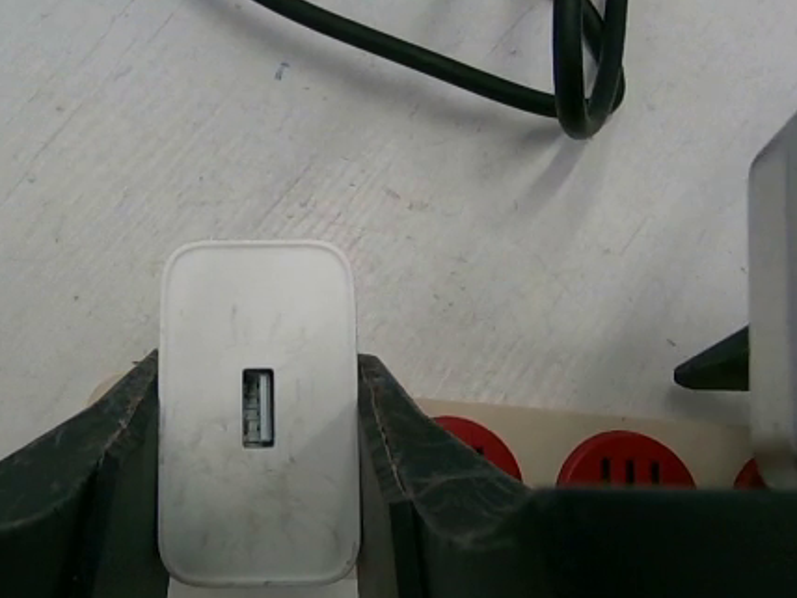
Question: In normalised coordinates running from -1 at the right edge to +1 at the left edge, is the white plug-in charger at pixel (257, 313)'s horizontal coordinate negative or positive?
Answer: Positive.

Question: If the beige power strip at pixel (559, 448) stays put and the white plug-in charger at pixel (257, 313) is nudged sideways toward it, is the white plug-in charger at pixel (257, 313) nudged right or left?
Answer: Right.

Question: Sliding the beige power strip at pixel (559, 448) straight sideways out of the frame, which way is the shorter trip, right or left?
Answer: Right.

